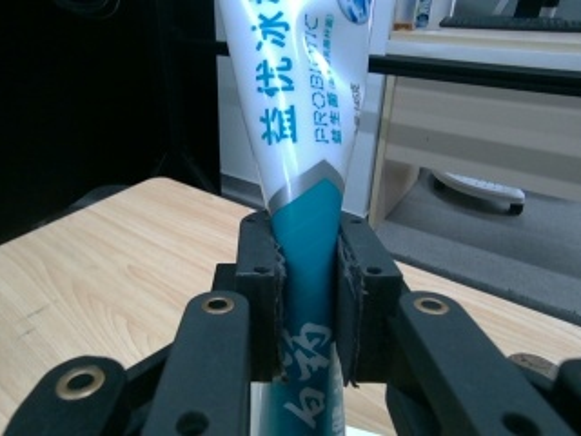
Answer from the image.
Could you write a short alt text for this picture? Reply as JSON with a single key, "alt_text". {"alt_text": "A black gripper holding a white and teal tube above a light wooden table"}
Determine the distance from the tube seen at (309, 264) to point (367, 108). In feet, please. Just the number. 5
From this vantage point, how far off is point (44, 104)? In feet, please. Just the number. 4
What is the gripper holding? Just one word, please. Tube
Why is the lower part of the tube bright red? The lower part of the tube is actually teal, not red.
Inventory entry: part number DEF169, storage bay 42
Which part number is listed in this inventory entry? Part number DEF169
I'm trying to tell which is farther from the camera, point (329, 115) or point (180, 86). point (180, 86)
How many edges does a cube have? A cube has twelve edges.
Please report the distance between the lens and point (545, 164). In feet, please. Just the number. 4
